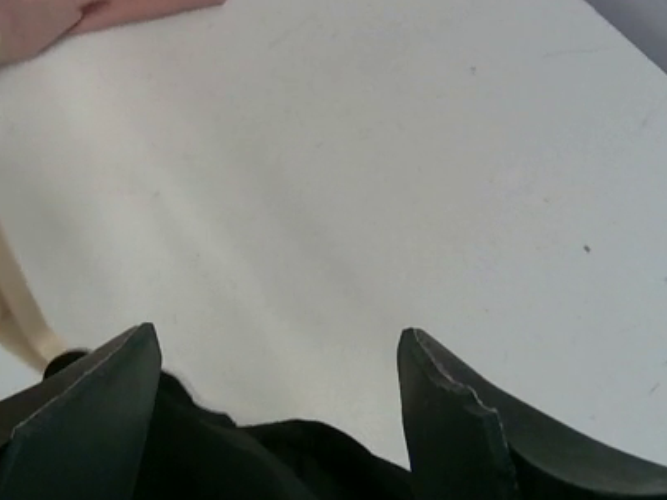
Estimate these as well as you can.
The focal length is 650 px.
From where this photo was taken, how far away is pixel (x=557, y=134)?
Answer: 620 millimeters
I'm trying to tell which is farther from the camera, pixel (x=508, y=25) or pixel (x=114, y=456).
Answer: Pixel (x=508, y=25)
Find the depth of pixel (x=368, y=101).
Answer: 610 millimeters
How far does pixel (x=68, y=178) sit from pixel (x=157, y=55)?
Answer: 151 millimeters
